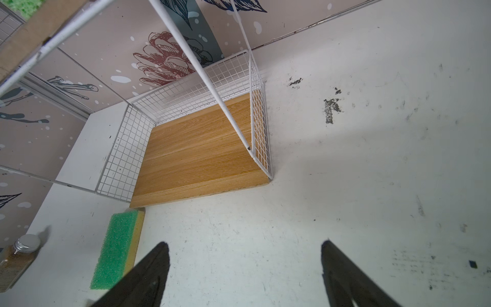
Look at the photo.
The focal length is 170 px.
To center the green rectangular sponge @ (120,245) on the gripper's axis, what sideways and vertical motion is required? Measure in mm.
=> Left by 219 millimeters, down by 192 millimeters.
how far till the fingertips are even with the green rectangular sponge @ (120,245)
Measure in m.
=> 0.143 meters.
